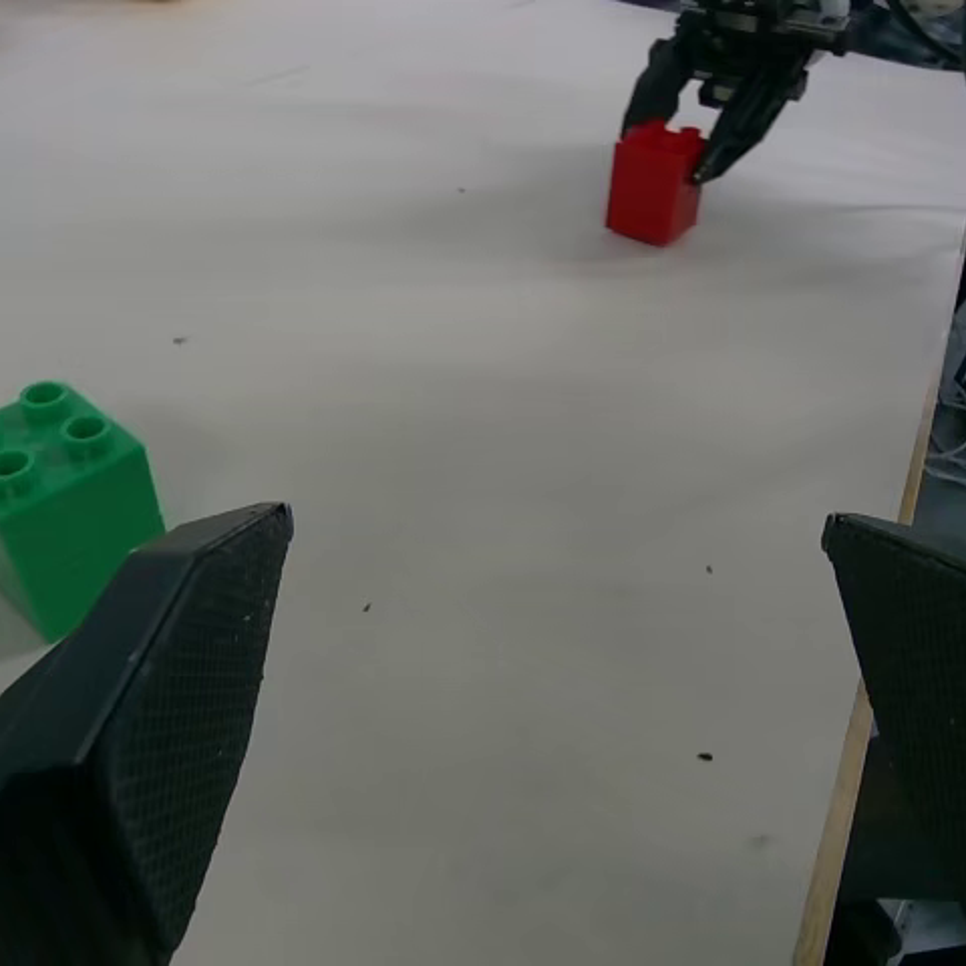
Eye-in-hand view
(1) Looking at the held red cube at pixel (657, 184), how wide is it? Give it in inches.
Solution: About 1.5 inches.
(2) Estimate the camera's range to the green cube at pixel (39, 500). Give it in inches.
Solution: About 5.9 inches.
(3) Can you measure the green cube at pixel (39, 500) to the held red cube at pixel (657, 184)? Give it in inches.
Solution: About 10.7 inches.
